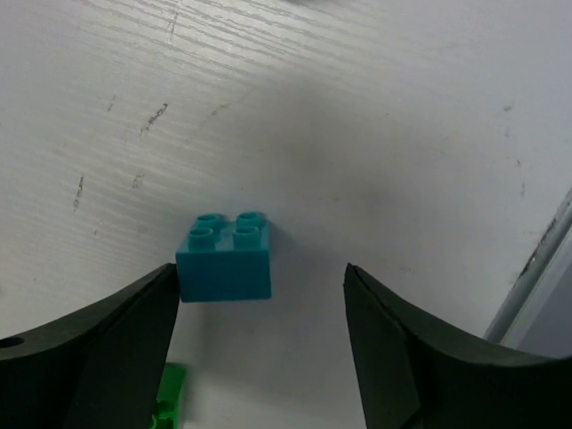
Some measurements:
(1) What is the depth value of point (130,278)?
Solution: Its depth is about 0.166 m.
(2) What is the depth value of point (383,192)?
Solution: Its depth is about 0.159 m.
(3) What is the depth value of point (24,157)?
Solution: Its depth is about 0.149 m.
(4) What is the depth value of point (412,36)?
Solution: Its depth is about 0.141 m.
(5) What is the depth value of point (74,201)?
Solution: Its depth is about 0.155 m.
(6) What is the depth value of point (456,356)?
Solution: Its depth is about 0.066 m.
